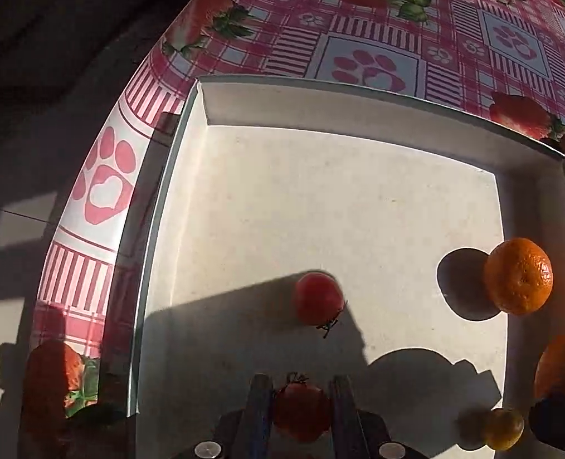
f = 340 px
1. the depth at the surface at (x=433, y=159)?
About 0.182 m
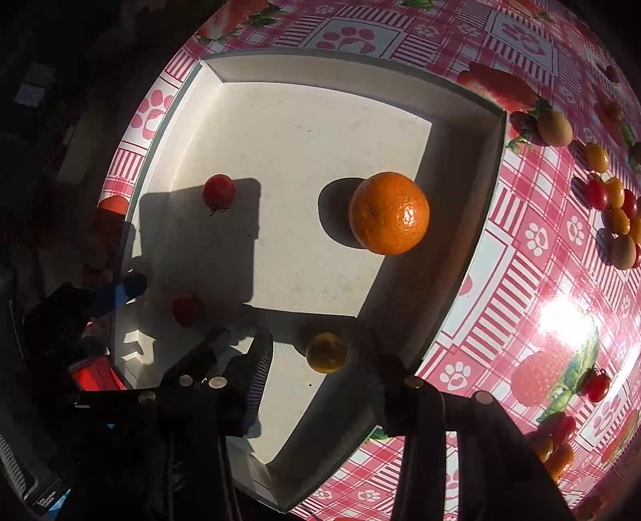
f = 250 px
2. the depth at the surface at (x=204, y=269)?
About 0.161 m
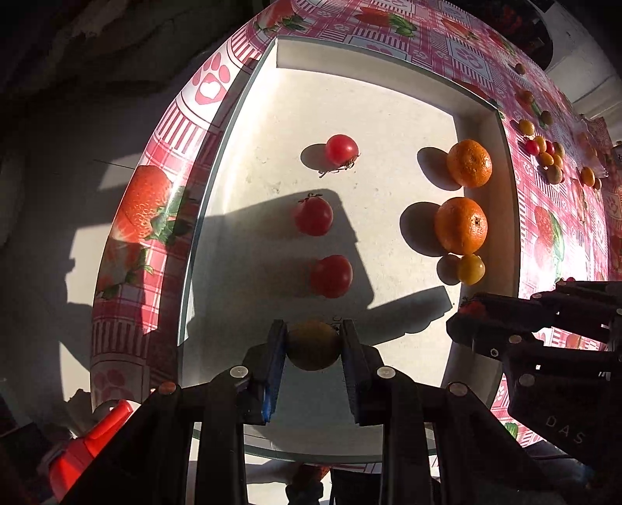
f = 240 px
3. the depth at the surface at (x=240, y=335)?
About 0.142 m
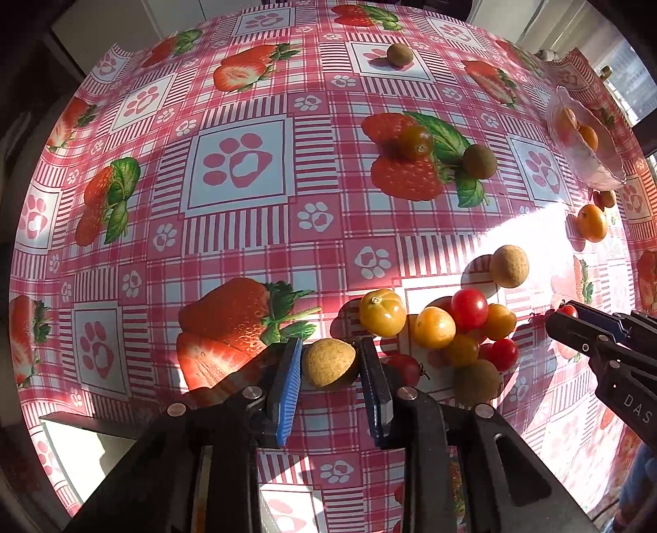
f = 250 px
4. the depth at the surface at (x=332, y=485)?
About 0.117 m
